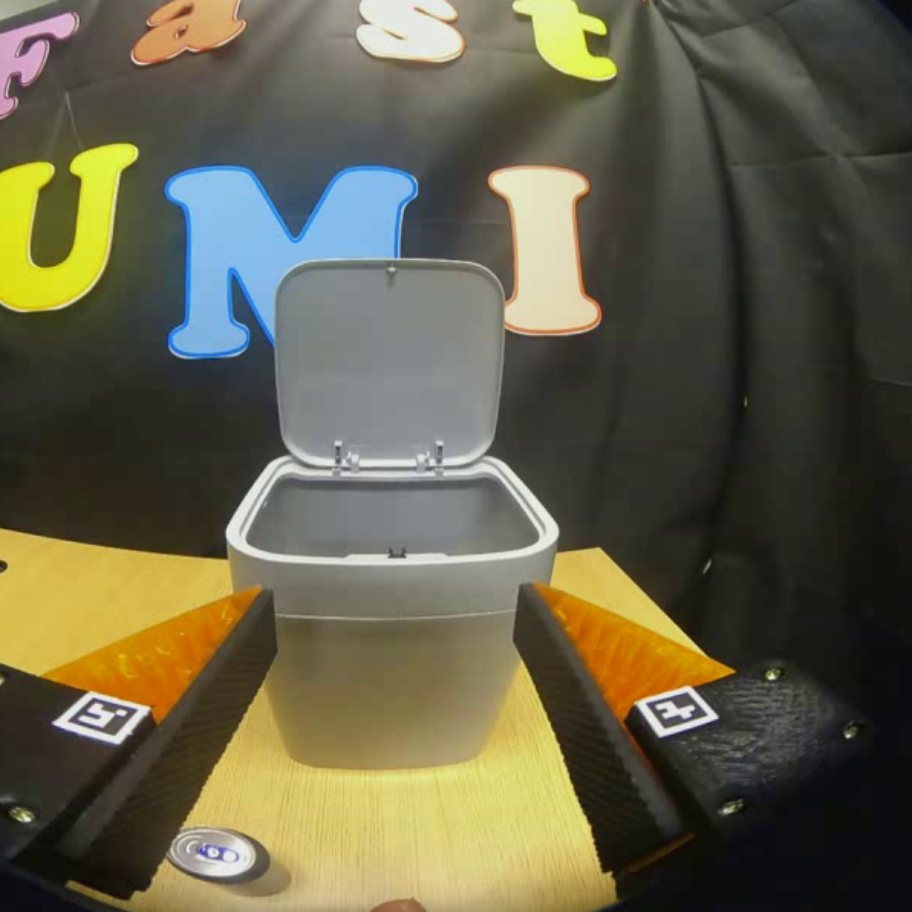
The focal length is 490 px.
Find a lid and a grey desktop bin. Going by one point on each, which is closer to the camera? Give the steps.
Lid: at (390, 322), depth ≈ 40.1 cm
Grey desktop bin: at (390, 533), depth ≈ 45.1 cm
Depths: 40.1 < 45.1
Answer: lid
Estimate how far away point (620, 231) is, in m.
0.675
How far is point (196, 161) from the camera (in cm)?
59.9
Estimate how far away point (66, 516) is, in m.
0.643
